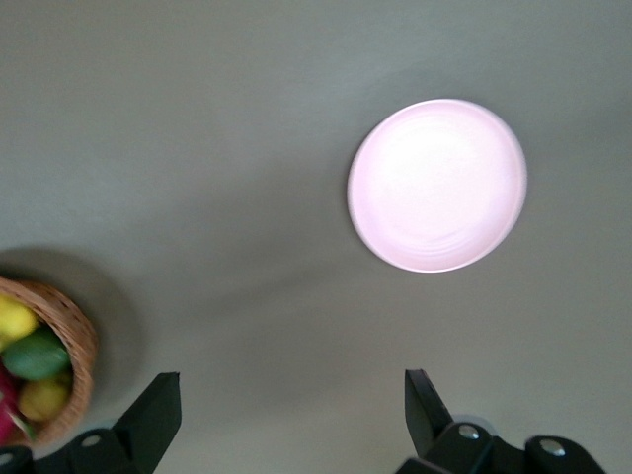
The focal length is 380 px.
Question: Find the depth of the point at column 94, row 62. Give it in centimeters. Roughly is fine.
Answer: 42 cm.

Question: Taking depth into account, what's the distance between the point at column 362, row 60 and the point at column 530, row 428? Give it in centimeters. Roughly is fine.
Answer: 55 cm.

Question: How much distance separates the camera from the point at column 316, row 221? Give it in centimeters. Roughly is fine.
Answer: 47 cm.

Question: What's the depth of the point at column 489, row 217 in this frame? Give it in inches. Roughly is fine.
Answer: 18 in.

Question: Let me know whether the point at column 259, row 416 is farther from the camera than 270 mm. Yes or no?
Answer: Yes.

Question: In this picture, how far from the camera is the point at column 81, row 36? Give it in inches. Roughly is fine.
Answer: 16 in.

